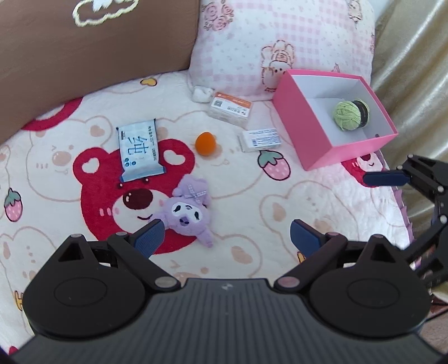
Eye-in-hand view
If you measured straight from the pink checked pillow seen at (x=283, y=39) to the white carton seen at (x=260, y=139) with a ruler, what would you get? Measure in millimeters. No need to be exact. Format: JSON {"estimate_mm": 255}
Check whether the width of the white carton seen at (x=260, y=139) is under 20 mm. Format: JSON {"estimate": false}
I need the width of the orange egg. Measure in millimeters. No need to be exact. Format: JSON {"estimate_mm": 43}
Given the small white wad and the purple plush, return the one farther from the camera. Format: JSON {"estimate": "small white wad"}
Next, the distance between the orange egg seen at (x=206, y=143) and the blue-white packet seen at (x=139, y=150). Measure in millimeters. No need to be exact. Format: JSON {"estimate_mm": 124}
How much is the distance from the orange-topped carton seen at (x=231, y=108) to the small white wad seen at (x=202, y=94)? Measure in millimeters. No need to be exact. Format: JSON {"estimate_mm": 75}
